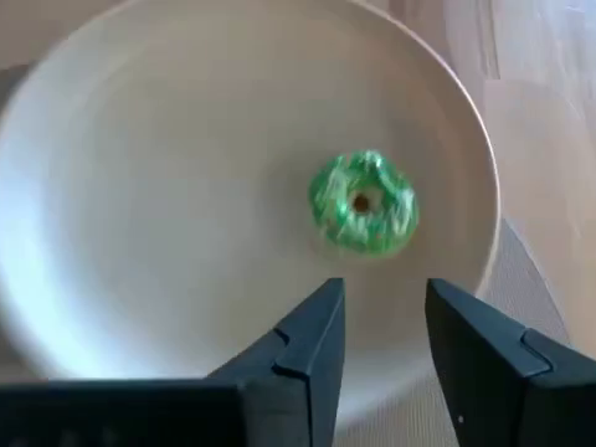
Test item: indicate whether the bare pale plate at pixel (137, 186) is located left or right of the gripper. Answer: Left.
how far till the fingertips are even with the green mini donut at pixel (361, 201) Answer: 0.059 metres.
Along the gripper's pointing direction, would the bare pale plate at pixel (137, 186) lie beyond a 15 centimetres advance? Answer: No.
